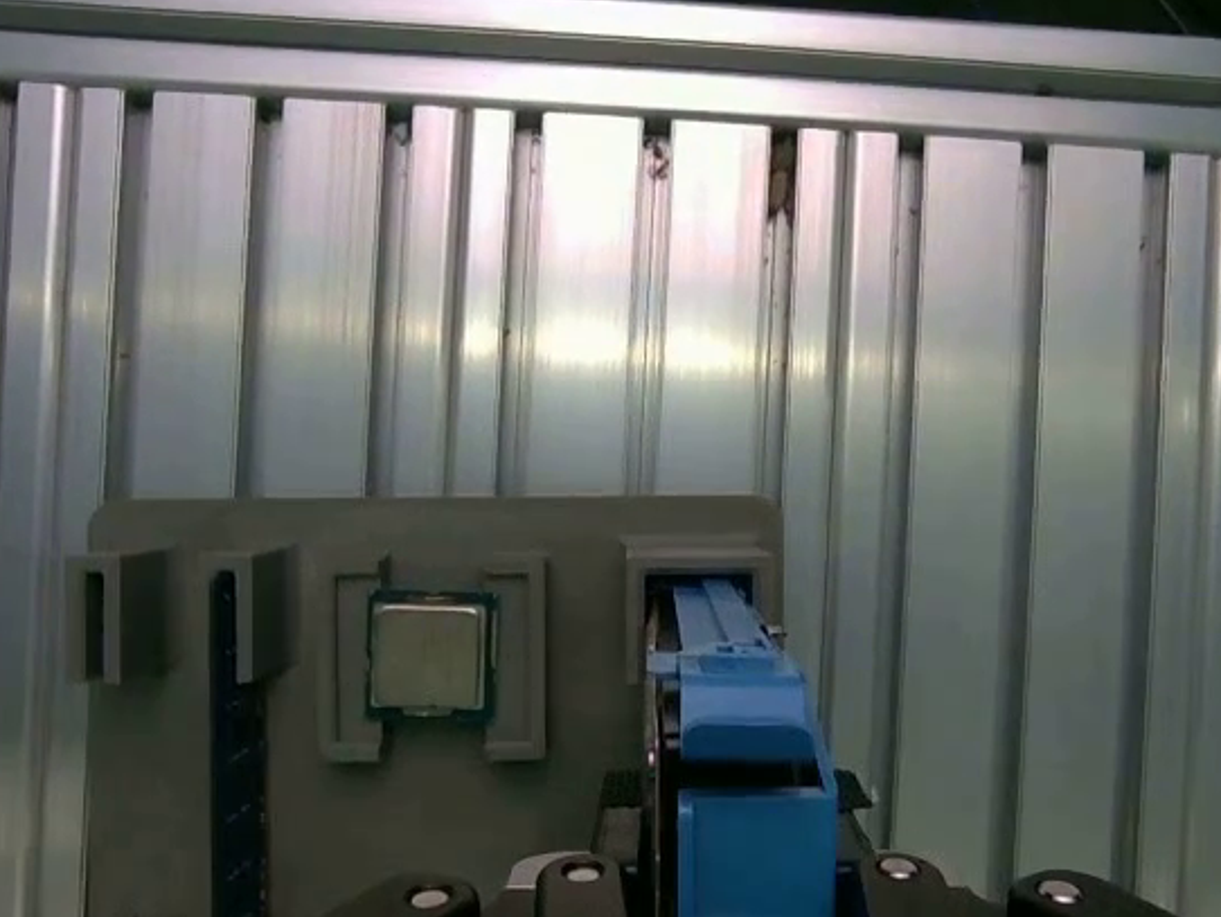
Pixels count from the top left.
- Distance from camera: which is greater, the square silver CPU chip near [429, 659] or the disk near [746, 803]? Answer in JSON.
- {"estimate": "square silver CPU chip"}
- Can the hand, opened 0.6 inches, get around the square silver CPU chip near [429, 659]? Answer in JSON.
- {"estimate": false}
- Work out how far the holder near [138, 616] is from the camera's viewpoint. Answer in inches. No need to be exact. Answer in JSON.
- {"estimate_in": 10}
